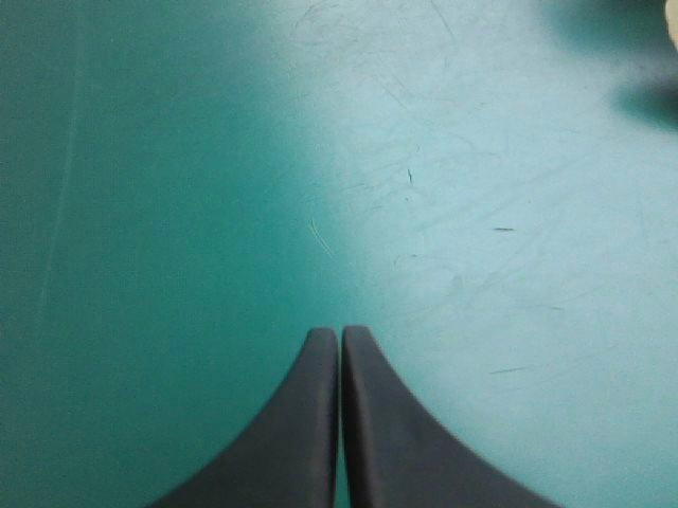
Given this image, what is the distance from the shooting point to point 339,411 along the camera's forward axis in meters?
0.104

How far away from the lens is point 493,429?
0.211 meters

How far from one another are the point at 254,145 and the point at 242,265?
63 mm

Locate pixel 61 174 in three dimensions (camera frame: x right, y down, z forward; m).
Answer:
(-0.141, -0.028, 0.273)

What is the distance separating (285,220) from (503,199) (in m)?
0.102

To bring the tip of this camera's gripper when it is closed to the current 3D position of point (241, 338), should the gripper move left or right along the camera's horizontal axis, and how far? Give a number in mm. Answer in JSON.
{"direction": "left", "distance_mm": 43}

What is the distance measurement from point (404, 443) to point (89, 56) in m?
0.297

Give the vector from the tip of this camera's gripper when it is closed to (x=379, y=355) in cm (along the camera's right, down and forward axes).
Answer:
(0.7, -0.7, -1.9)

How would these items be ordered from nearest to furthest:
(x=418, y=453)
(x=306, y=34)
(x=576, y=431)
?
(x=418, y=453), (x=576, y=431), (x=306, y=34)

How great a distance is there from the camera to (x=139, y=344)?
238mm

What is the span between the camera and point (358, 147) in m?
0.260

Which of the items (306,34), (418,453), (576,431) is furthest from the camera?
(306,34)

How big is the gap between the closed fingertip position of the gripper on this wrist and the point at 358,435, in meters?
0.042

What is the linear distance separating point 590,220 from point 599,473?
4.07 inches

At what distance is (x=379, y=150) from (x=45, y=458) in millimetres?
202

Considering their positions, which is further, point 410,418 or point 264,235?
point 264,235

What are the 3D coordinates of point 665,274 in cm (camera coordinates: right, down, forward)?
(14.0, 2.0, 22.3)

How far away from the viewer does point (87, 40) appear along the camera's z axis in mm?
301

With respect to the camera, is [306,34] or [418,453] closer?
[418,453]

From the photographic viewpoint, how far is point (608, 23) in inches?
10.50

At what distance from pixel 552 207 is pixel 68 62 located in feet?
0.881

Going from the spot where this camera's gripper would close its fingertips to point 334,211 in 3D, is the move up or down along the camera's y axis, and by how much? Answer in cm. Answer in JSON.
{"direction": "up", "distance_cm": 3.9}

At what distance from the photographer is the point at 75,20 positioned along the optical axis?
307 mm

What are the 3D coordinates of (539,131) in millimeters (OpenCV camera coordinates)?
(98, -46, 252)

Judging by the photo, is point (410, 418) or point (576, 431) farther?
point (576, 431)

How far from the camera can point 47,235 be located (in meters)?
0.262

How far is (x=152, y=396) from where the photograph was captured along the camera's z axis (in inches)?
9.05
